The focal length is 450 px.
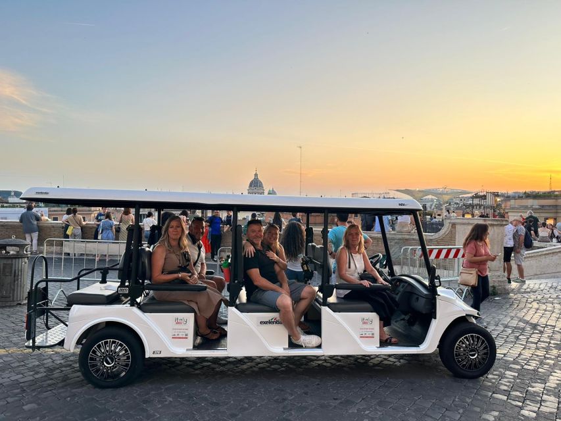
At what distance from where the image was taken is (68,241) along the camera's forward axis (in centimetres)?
1097

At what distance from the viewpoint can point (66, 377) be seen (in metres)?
4.88

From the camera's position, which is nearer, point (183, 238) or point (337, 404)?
point (337, 404)

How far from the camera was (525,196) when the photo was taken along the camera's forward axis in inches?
2442

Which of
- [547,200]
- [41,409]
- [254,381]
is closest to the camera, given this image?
[41,409]

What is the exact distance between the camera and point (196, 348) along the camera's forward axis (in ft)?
15.6

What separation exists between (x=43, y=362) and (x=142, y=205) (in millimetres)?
2315

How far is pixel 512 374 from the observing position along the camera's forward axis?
516 centimetres

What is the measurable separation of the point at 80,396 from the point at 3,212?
40553 mm

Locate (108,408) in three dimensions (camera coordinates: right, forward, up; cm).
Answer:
(-155, 408, -179)

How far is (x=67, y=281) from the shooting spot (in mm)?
5086

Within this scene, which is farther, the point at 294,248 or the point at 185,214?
the point at 185,214

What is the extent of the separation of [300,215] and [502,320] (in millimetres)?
4447

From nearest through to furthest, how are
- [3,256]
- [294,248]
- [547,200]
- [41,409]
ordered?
[41,409], [294,248], [3,256], [547,200]

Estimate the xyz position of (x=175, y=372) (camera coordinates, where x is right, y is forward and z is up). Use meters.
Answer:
(-1.18, 5.06, -1.81)

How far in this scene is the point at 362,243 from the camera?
5.53m

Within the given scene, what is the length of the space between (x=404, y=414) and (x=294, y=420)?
1007mm

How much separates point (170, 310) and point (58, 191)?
5.36 ft

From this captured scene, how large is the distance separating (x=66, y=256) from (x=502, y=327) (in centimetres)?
1019

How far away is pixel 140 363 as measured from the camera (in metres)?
4.60

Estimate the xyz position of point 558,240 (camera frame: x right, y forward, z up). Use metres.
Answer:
(15.14, 24.70, -1.63)

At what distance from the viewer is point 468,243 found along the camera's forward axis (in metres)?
7.59

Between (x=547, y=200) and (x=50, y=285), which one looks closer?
(x=50, y=285)
